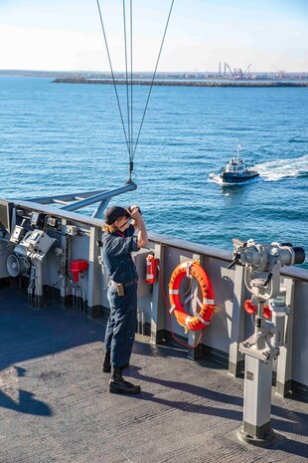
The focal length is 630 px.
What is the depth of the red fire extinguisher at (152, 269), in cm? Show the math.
Endpoints: (152, 254), (151, 284)
True size ≈ 30.7 cm
Apparent size = √((152 - 151)² + (284 - 254)²) = 30 px
Depth = focal length × true size / apparent size = 630 × 30.7 / 30 = 644.7 cm
